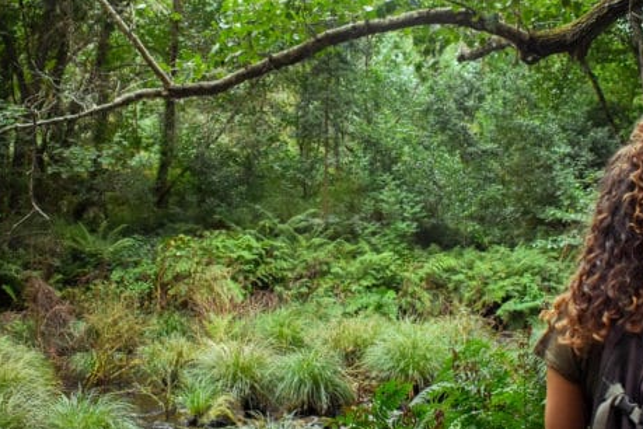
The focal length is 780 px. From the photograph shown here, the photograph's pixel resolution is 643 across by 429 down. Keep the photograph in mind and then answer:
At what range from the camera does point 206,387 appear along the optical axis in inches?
333

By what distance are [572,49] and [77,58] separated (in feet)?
36.9

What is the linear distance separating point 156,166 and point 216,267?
5.60 metres

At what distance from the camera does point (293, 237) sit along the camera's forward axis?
49.2 feet

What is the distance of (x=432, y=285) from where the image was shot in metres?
13.5

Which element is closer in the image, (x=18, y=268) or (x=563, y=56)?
(x=18, y=268)

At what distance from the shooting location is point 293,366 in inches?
340

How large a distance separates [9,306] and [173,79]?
8024mm

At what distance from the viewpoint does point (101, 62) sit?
1504 cm

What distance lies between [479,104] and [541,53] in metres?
10.1

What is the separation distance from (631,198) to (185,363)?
8.24 metres

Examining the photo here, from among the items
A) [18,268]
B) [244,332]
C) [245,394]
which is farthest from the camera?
[18,268]

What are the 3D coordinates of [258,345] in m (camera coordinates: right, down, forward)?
(-0.75, 1.60, 9.49)

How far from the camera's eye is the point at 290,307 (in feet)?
39.1

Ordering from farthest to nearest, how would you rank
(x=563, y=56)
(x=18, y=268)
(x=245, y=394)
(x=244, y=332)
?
(x=563, y=56), (x=18, y=268), (x=244, y=332), (x=245, y=394)

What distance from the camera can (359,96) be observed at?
1641 centimetres

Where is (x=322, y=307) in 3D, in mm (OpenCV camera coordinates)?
(37, 1486, 12349)

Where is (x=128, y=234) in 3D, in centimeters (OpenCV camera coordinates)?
(-363, 40, 1504)

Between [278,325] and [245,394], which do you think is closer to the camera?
[245,394]

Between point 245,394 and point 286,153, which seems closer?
point 245,394

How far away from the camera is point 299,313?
38.3 ft

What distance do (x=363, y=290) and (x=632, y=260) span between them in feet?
37.6

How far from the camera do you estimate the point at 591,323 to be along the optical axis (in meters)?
1.65
